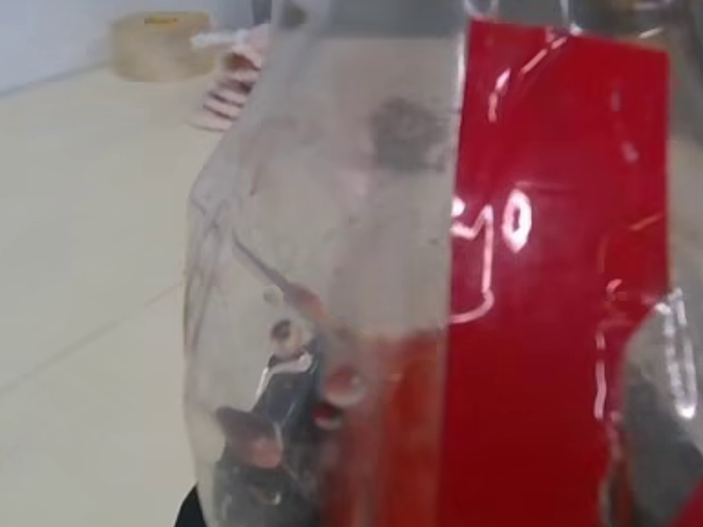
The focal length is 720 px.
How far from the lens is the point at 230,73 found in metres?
0.671

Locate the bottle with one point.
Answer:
[524,321]

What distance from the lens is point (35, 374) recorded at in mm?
343

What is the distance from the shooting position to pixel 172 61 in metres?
0.779

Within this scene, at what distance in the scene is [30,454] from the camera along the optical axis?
296mm

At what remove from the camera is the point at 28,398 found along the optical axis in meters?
0.328

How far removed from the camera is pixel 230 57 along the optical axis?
66.8 centimetres
